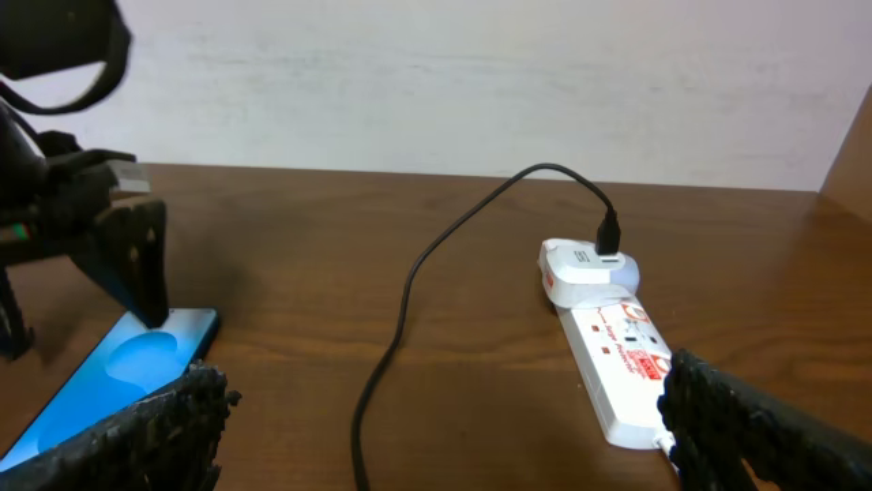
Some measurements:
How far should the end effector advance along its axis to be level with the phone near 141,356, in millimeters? 170 mm.
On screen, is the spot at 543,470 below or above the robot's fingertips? Below.
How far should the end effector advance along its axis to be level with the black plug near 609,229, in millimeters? 237 mm.
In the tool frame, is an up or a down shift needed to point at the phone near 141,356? Down.
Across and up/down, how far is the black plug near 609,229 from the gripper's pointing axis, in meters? 0.133 m right / 0.058 m down.
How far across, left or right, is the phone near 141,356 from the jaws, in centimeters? 20.2 cm left.
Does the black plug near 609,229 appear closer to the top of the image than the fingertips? Yes.
